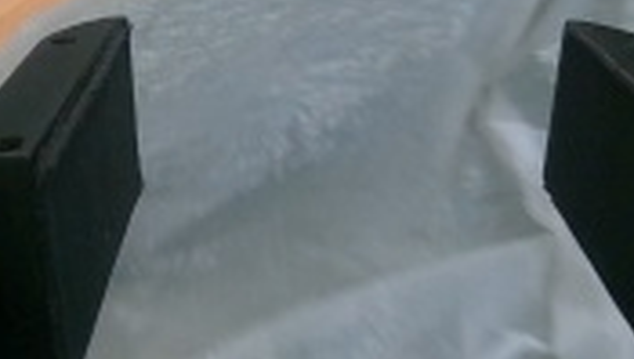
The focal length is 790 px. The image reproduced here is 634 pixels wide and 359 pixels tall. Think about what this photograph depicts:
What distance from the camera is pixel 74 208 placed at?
0.08 m

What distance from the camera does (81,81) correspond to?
0.09 metres

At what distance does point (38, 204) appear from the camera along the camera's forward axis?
7.6cm

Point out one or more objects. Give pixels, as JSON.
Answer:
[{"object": "crinkled white bag", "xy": [385, 266]}]

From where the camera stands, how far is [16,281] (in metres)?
0.08

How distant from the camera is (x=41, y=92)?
0.09 metres

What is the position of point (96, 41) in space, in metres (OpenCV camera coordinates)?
(-0.029, -0.018, 0.100)

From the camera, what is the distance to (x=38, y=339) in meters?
0.08

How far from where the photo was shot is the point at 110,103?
0.10 metres

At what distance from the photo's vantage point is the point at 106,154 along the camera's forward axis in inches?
3.75
